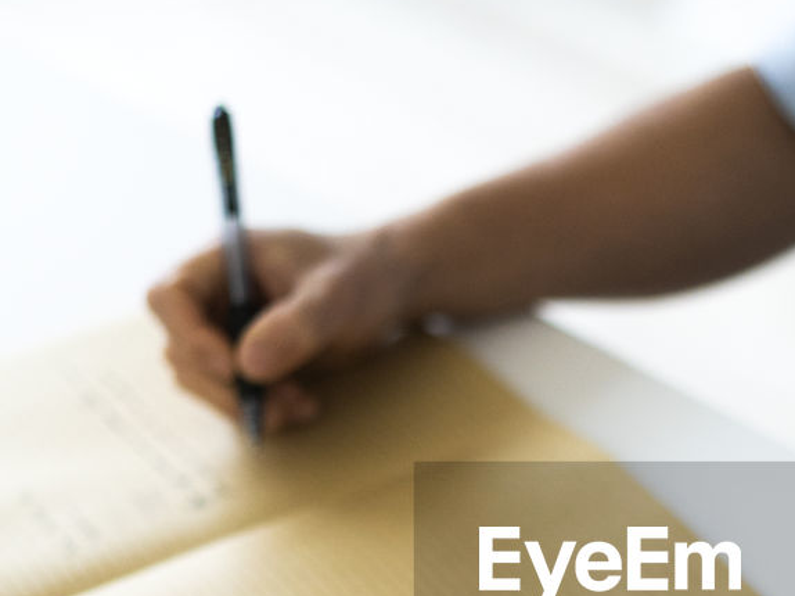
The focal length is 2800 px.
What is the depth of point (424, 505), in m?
1.02
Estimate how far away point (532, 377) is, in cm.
109.6
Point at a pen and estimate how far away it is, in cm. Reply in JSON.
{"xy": [238, 272], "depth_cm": 109.8}
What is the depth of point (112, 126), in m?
1.32
